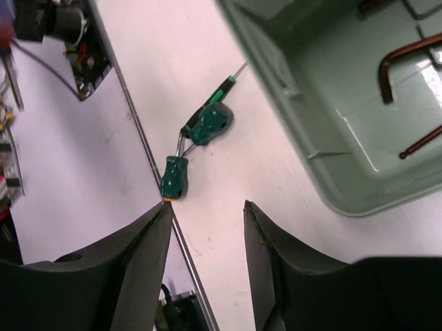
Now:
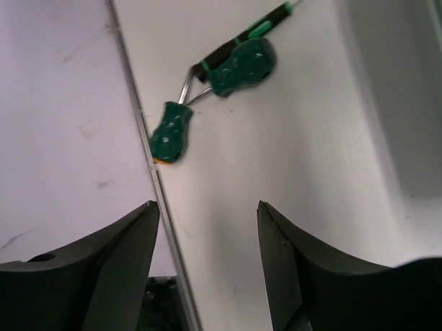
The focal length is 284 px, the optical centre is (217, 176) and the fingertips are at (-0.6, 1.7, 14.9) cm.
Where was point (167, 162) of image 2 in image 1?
[174, 199]
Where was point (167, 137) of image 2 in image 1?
[170, 180]
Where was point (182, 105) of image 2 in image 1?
[179, 157]
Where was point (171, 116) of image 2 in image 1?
[172, 165]
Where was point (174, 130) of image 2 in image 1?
[174, 175]
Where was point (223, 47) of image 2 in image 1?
[196, 112]
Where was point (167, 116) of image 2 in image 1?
[169, 166]
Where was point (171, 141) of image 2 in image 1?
[173, 183]
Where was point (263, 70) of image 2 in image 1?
[220, 122]
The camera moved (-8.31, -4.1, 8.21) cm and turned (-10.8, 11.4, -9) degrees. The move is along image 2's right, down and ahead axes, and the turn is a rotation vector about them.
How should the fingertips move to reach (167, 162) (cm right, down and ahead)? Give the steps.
In image 1: (174, 199)
Lens distortion: small
Without the rotation = (174, 199) rotated by (10.8, -11.4, 9) degrees = (114, 133)
Disparity in x = 114 - 167 = -53 px
Pixels from centre = 114 - 217 = -103 px
Depth = (focal length × move right - pixels from centre × move ahead) / disparity = (284 × (-8.31) - (-103) × 8.21) / (-53) = (-2360.04 - (-845.63)) / (-53) = -1514.41 / (-53) = 28.6 cm
Right of the camera = (x - centre x) × depth / focal length = (167 - 217) × 28.6 / 284 = -5.0 cm
Down from the camera = (y - centre y) × depth / focal length = (162 - 176) × 28.6 / 284 = -1.4 cm
From the fingertips = (right, down, depth) - fingertips = (-5.0, -1.4, 28.6) - (-0.6, 1.7, 14.9) = (-4.4, -3.1, 13.7) cm
Between the fingers? no
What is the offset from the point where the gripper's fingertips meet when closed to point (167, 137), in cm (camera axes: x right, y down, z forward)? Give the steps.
In image 1: (170, 180)
Lens distortion: small
Without the rotation = (170, 180) rotated by (10.8, -11.4, 9) degrees = (112, 112)
Disparity in x = 112 - 167 = -55 px
Pixels from centre = 112 - 217 = -105 px
Depth = (focal length × move right - pixels from centre × move ahead) / disparity = (284 × (-8.31) - (-105) × 8.21) / (-55) = (-2360.04 - (-862.05)) / (-55) = -1497.99 / (-55) = 27.2 cm
Right of the camera = (x - centre x) × depth / focal length = (167 - 217) × 27.2 / 284 = -4.8 cm
Down from the camera = (y - centre y) × depth / focal length = (137 - 176) × 27.2 / 284 = -3.7 cm
From the fingertips = (right, down, depth) - fingertips = (-4.8, -3.7, 27.2) - (-0.6, 1.7, 14.9) = (-4.2, -5.4, 12.3) cm
Between the fingers? no
